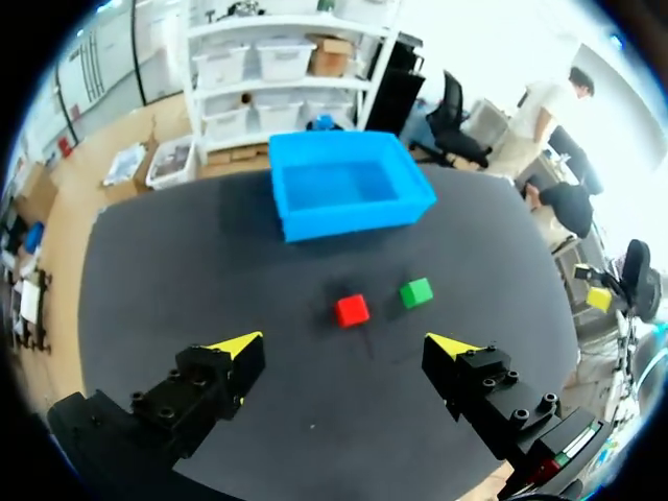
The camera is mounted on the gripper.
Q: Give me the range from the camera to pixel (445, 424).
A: About 23 cm.
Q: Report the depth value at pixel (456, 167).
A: The camera is 183 cm from pixel (456, 167).
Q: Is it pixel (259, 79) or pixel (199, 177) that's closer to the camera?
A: Pixel (259, 79), it seems.
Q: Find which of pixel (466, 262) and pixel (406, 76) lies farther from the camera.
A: Pixel (406, 76) is further.
